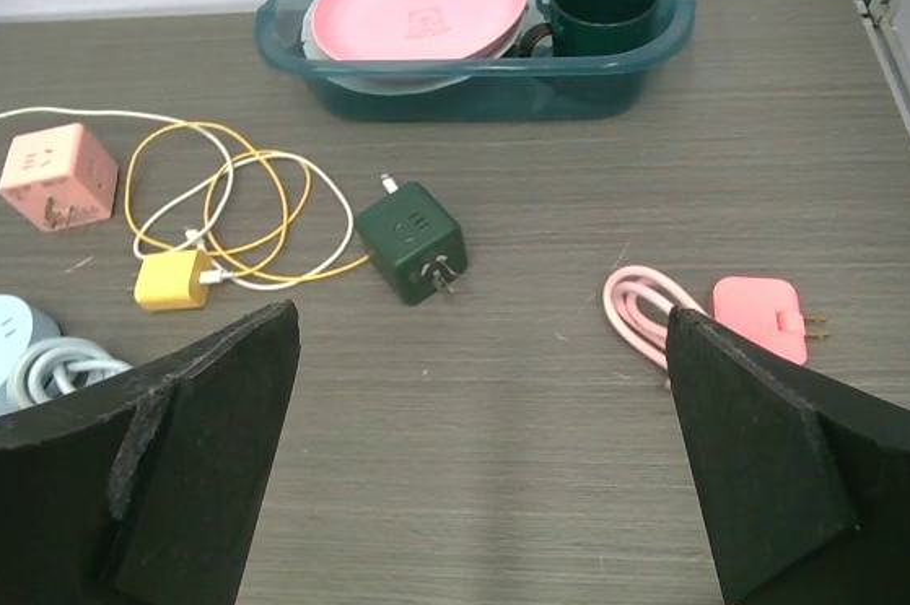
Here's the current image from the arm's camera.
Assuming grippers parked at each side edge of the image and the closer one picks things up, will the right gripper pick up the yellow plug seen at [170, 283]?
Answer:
no
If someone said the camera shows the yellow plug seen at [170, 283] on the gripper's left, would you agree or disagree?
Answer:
agree
